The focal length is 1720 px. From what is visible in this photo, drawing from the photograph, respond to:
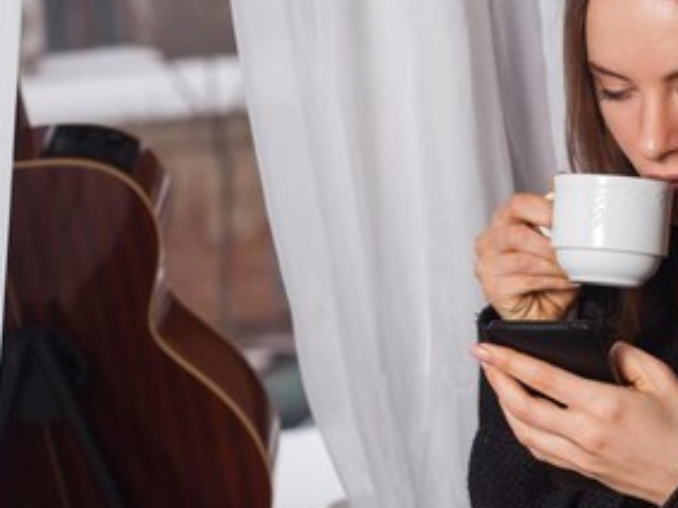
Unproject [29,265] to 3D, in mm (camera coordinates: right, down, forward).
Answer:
(-301, 12, 1680)

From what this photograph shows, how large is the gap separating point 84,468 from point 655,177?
820 millimetres

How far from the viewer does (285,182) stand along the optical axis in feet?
4.54

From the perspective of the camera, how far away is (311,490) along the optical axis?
94.4 inches

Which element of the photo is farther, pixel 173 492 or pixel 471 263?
pixel 173 492

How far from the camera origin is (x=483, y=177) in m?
1.42

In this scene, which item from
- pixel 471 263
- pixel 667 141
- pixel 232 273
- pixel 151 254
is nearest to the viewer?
pixel 667 141

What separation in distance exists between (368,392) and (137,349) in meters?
0.38

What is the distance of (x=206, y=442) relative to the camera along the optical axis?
174cm

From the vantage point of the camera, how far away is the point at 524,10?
1.50 meters

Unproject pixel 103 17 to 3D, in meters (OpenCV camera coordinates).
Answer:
(-0.32, -0.33, 2.39)

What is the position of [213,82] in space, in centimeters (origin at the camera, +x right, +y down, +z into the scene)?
(-18, -24, 243)

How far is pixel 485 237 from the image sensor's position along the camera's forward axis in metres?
1.19

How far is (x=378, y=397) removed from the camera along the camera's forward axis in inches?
55.6

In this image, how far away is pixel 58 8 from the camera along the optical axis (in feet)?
7.79

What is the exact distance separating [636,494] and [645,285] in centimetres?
26

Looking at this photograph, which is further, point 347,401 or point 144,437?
point 144,437

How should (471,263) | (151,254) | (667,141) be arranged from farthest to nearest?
(151,254) > (471,263) > (667,141)

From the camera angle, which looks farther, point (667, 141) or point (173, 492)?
point (173, 492)

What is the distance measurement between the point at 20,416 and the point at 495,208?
21.4 inches

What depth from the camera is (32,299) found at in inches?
66.5

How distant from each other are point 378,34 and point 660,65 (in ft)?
1.14

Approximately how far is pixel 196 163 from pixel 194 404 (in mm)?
825
